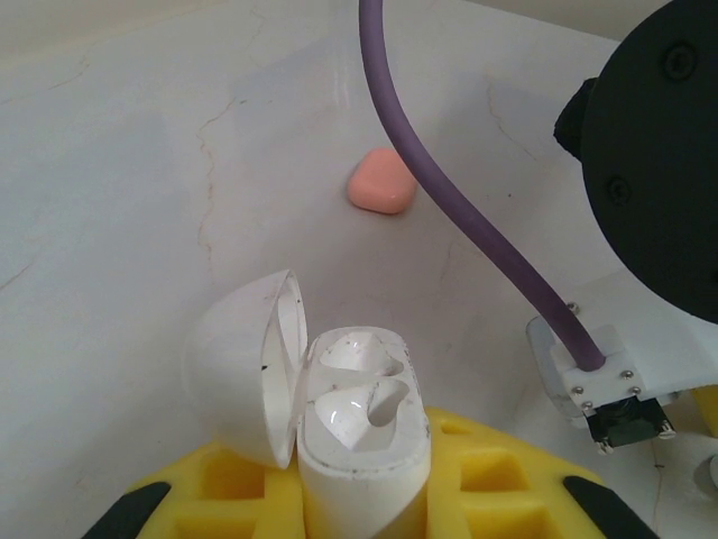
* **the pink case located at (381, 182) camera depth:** 30.4 cm
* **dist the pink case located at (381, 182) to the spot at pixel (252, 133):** 14.1 cm
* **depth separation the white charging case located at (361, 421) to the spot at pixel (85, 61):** 38.9 cm
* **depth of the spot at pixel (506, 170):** 35.2 cm
